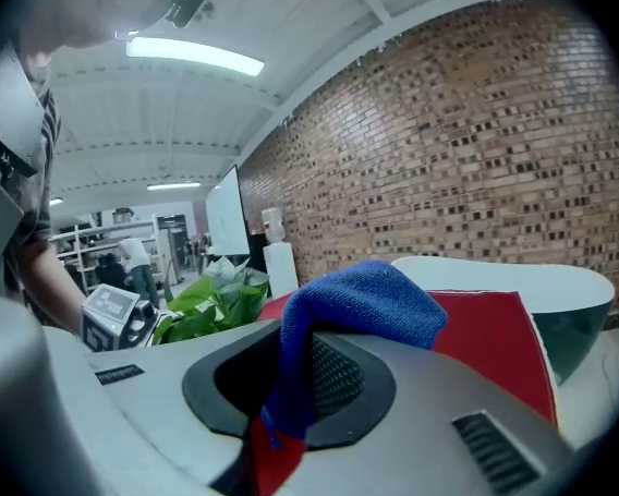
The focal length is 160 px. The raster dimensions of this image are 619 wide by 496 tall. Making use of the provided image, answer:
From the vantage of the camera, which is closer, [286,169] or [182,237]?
[286,169]

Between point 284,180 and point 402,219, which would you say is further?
point 284,180

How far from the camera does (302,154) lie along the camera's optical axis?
1.984 m

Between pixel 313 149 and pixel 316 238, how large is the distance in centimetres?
110.8

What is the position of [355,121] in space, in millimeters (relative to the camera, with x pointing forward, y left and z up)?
(1387, -495, 1250)

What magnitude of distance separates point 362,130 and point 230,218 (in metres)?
1.757

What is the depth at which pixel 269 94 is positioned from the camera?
6.563 feet

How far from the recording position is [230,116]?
2270 mm

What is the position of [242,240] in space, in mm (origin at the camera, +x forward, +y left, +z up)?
(1732, 740, 81)

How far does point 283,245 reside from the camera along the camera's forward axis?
226.5cm

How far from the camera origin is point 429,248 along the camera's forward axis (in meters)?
1.211

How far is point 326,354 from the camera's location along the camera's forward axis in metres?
0.090

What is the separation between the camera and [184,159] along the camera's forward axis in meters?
3.154

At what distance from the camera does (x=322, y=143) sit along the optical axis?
1734mm

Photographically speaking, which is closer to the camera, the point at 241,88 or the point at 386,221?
the point at 386,221

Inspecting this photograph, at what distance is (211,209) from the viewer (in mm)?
2349

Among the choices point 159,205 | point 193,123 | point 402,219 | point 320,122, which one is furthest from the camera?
point 159,205

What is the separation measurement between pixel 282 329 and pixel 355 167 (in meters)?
1.728

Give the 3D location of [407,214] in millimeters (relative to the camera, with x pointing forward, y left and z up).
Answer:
(1288, -823, 273)

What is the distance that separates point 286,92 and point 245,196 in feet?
7.340

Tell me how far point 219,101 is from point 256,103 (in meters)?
0.650

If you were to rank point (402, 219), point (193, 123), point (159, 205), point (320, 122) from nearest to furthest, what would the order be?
1. point (402, 219)
2. point (320, 122)
3. point (193, 123)
4. point (159, 205)

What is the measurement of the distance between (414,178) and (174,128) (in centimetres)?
379.3
